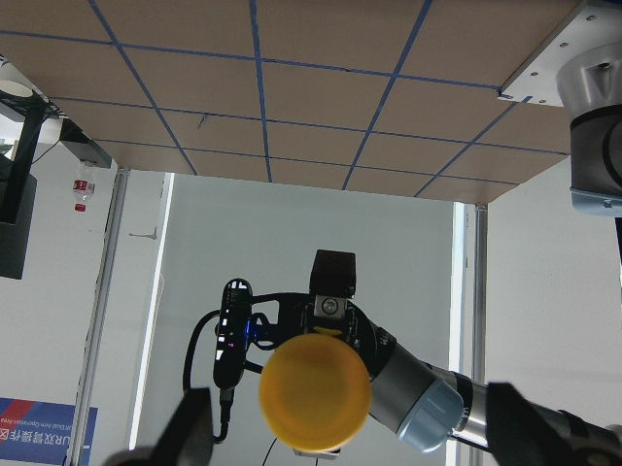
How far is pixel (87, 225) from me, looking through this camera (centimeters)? 265.6
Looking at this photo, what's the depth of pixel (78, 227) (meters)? 2.653
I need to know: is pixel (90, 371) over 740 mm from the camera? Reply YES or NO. YES
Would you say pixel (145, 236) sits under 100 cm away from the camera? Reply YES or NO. NO
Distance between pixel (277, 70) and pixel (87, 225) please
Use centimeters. 225.2
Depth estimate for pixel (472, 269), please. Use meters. 1.496
